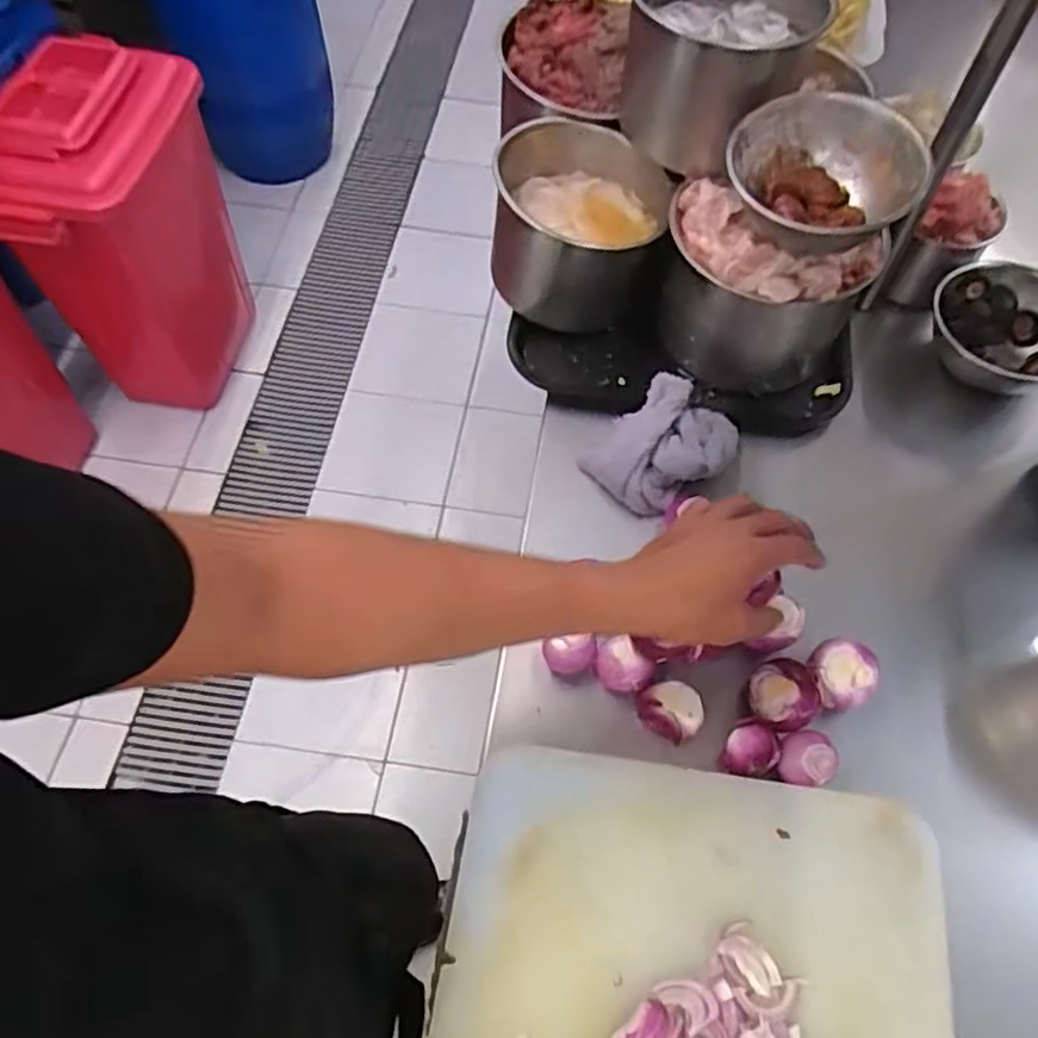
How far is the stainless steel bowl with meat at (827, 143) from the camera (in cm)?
60.8
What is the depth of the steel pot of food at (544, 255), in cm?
74.6
